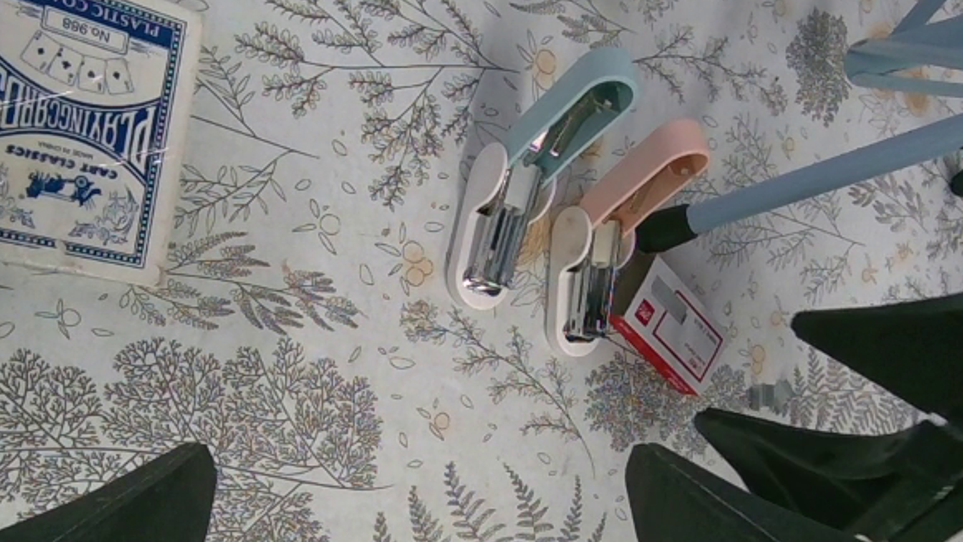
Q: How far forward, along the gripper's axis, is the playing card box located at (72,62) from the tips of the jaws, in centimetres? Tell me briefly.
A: About 12.2 cm, forward only.
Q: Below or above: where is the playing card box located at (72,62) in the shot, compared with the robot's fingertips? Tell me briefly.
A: The playing card box located at (72,62) appears above the robot's fingertips in the shot.
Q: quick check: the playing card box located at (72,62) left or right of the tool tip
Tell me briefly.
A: Left for the playing card box located at (72,62).
